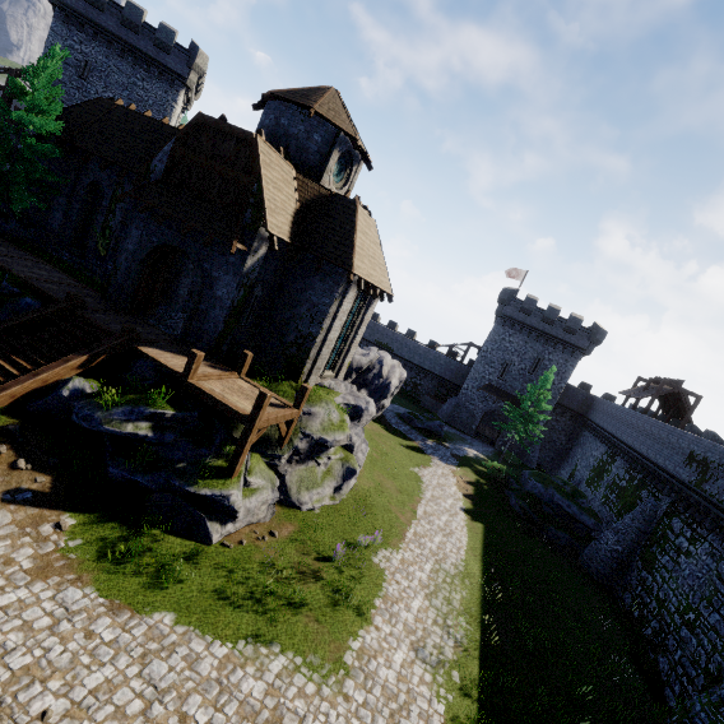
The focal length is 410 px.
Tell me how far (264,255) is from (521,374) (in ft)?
121

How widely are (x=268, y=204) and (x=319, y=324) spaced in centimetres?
543

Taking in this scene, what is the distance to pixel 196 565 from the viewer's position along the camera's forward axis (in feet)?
39.6

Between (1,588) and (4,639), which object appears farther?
(1,588)

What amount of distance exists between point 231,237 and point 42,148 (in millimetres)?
13109

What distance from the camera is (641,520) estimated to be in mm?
23689

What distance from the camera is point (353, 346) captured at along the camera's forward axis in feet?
76.5

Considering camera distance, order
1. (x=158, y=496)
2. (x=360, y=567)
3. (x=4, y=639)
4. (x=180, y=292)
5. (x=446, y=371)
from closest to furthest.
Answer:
(x=4, y=639) → (x=158, y=496) → (x=360, y=567) → (x=180, y=292) → (x=446, y=371)

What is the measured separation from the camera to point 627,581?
2280cm

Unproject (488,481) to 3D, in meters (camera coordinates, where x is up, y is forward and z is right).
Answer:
(-9.80, 33.05, 10.45)

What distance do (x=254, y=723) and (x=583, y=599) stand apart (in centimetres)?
1904

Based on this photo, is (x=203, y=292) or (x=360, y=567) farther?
(x=203, y=292)

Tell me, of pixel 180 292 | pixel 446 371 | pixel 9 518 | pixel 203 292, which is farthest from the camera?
pixel 446 371

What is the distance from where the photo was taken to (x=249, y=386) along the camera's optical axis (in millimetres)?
16672

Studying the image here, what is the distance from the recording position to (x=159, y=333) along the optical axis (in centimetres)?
1775

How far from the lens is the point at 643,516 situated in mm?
23768

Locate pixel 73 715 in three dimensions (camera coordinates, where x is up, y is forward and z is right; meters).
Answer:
(-6.55, 7.55, -5.33)

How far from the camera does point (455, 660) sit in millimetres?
12896

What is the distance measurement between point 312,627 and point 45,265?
2016 centimetres

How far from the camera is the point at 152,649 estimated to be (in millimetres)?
9253

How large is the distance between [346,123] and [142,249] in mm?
11337

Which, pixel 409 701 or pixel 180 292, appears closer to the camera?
pixel 409 701

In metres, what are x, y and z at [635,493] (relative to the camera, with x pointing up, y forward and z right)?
(-8.96, 27.05, 18.56)
